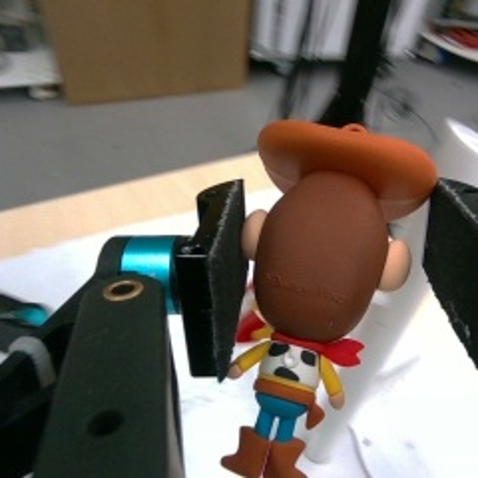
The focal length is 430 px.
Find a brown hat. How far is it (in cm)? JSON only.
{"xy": [303, 148], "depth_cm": 10.2}
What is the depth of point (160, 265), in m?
0.08
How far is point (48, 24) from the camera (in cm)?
142.3
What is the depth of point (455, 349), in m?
0.38
